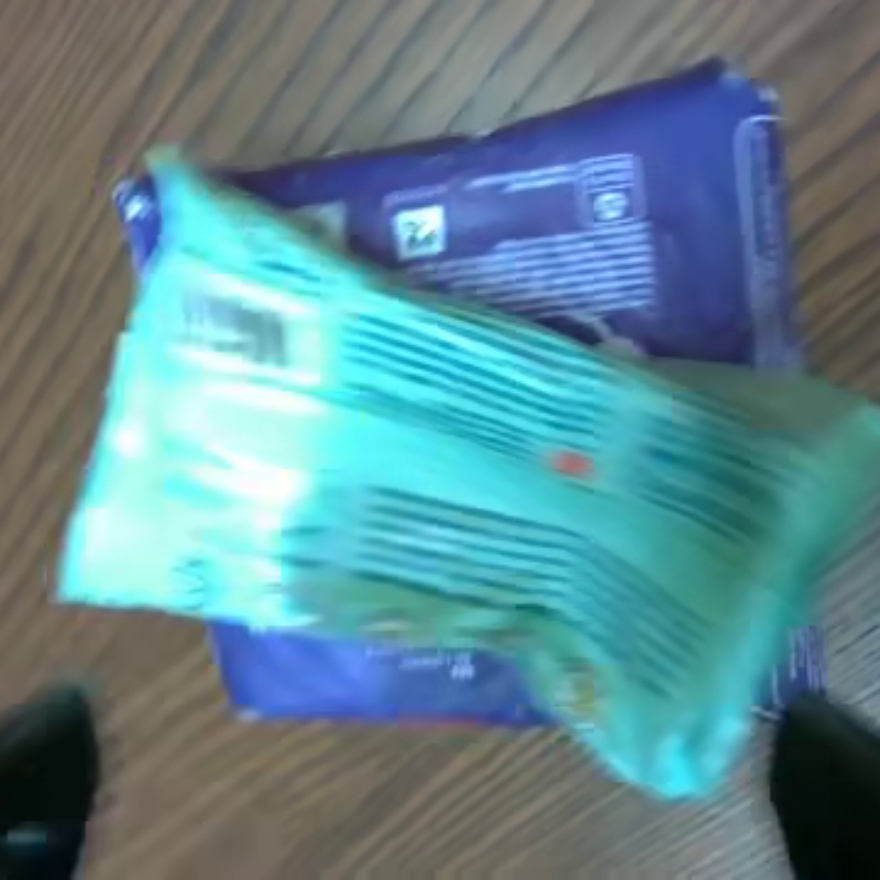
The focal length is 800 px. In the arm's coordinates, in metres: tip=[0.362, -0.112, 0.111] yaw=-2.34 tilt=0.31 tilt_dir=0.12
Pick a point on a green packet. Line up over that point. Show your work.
Green packet: pixel (392, 473)
Spot straight below the gripper: (497, 574)
Gap right in the image ≈ -0.018 m
Gap up in the image ≈ 0.019 m
Image right, in the arm's axes = (cos(yaw), sin(yaw)) = (cos(-2.34), sin(-2.34)) = (-0.696, -0.718)
Image up, in the arm's axes = (-sin(yaw), cos(yaw)) = (0.718, -0.696)
Move = gap right × image right + gap up × image up = -0.018 × (-0.696, -0.718) + 0.019 × (0.718, -0.696) = (0.026, 0.000) m
New position = tip + move = (0.362, -0.112) + (0.026, 0.000) = (0.388, -0.112) m
Length of the move = √(0.026² + 0.000²) = 0.026 m
Lined up before moving (within 0.02 m)? 0.026 ≥ 0.02, so no
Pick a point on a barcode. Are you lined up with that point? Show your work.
Barcode: pixel (233, 328)
Spot straight below the gripper: (497, 574)
Gap right in the image ≈ -0.045 m
Gap up in the image ≈ 0.042 m
Image right, in the arm's axes = (cos(yaw), sin(yaw)) = (cos(-2.34), sin(-2.34)) = (-0.696, -0.718)
Image up, in the arm's axes = (-sin(yaw), cos(yaw)) = (0.718, -0.696)
Move = gap right × image right + gap up × image up = -0.045 × (-0.696, -0.718) + 0.042 × (0.718, -0.696) = (0.061, 0.003) m
New position = tip + move = (0.362, -0.112) + (0.061, 0.003) = (0.423, -0.109) m
Length of the move = √(0.061² + 0.003²) = 0.061 m
Lined up (within 0.02 m)? 0.061 ≥ 0.02, so no
